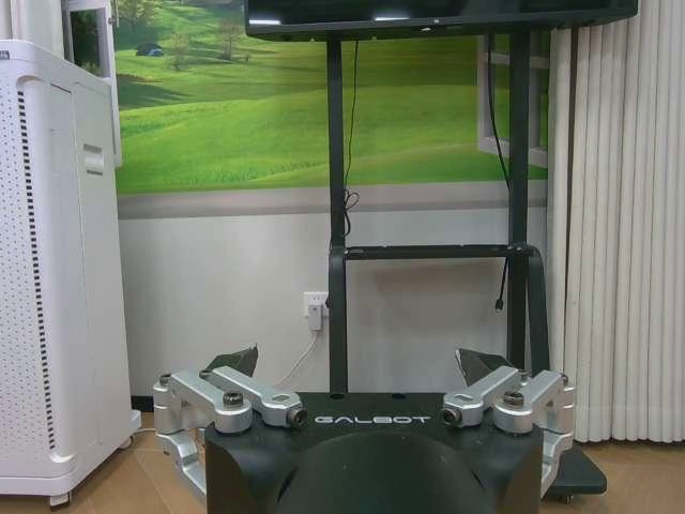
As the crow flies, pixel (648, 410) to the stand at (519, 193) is 0.703 metres.
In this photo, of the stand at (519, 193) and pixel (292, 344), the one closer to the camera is the stand at (519, 193).
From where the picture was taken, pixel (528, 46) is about 1.131 metres away.
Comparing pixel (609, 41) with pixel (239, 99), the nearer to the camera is pixel (609, 41).
